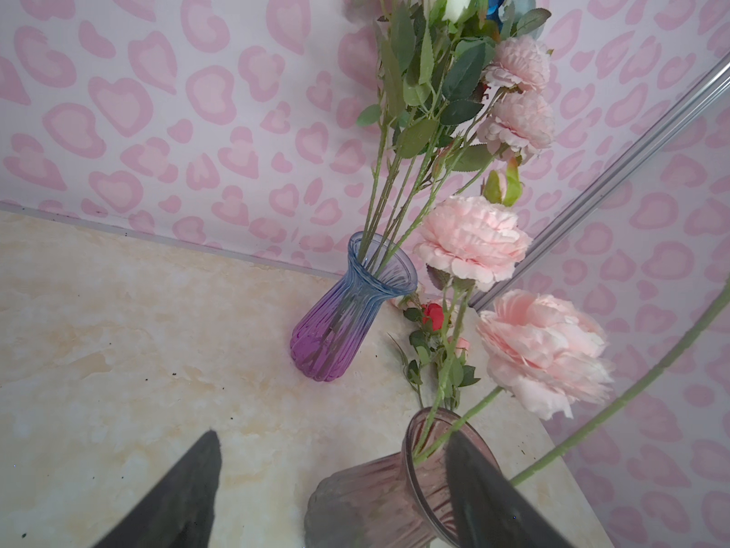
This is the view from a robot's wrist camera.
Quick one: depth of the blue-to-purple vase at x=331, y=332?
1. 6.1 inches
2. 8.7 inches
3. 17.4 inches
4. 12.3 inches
3. 17.4 inches
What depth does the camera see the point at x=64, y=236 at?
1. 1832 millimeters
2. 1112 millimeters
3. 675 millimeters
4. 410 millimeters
4. 410 millimeters
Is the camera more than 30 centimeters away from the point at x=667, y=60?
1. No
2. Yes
2. Yes
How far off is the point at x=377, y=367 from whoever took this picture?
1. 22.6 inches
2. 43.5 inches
1. 22.6 inches
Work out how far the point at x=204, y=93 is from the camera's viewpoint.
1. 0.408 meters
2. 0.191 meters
1. 0.408 meters
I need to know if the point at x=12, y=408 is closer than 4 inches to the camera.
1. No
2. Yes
1. No
